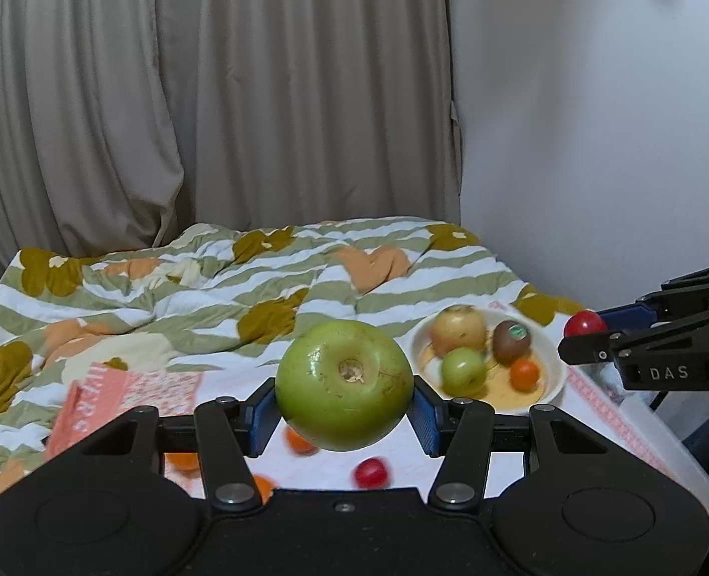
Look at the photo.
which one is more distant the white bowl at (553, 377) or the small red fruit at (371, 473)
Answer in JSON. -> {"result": "white bowl"}
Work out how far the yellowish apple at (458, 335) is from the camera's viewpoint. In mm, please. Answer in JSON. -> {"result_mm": 428}
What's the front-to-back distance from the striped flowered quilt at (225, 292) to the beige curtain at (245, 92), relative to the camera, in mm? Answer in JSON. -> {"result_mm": 240}
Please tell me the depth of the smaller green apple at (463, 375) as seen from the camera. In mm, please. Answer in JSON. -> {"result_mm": 379}
